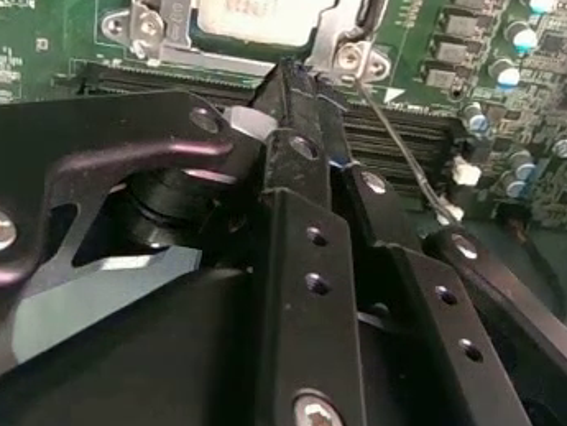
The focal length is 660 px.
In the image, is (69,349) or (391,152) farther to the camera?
(391,152)

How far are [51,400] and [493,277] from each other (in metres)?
0.080

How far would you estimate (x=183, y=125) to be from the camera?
4.17 inches

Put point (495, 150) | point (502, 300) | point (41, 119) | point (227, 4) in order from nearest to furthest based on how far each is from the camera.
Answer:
1. point (41, 119)
2. point (502, 300)
3. point (227, 4)
4. point (495, 150)

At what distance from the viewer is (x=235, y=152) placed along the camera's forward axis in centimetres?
11.7

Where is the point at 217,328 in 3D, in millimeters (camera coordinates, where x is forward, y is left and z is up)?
(79, 8, -13)

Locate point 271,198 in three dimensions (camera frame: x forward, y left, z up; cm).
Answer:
(10.0, 0.2, 0.2)

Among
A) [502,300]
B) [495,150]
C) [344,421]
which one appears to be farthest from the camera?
[495,150]

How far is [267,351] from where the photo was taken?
0.070 meters

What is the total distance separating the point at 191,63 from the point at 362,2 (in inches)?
2.48

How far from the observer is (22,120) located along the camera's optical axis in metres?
0.085

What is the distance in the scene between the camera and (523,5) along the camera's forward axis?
0.720ft

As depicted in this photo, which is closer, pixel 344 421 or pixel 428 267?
pixel 344 421

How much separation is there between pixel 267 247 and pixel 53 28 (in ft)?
0.544

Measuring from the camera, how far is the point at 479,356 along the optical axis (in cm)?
8.8

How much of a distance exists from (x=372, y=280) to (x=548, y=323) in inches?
1.20

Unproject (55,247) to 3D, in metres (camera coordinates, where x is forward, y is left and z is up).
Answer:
(0.093, 0.033, -0.005)

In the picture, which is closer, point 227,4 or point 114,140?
point 114,140

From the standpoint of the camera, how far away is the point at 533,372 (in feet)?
0.340

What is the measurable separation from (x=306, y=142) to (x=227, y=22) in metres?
0.100

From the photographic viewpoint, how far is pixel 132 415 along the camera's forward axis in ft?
0.210

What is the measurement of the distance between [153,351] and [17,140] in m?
0.033

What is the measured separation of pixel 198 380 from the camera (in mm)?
71
